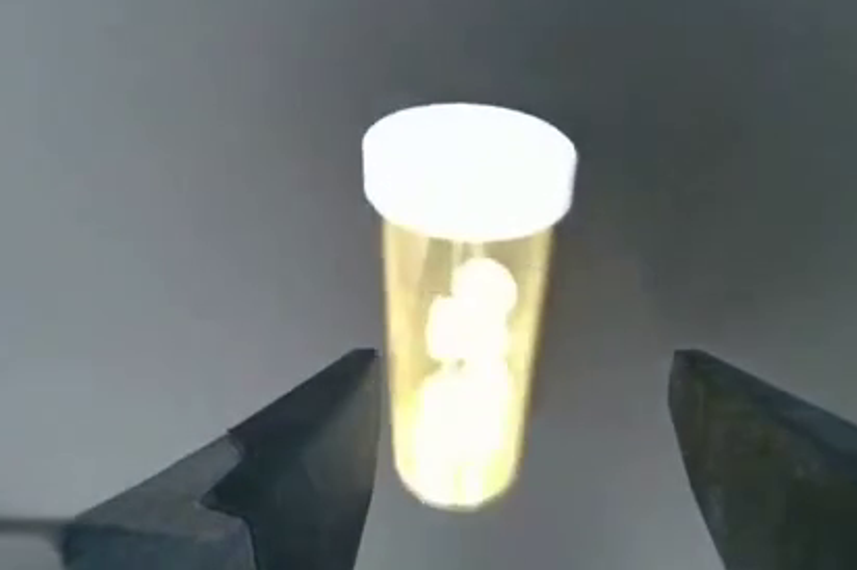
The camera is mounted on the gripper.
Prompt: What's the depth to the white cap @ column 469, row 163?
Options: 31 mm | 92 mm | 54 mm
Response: 92 mm

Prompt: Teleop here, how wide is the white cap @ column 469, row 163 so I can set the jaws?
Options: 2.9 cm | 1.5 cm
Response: 2.9 cm

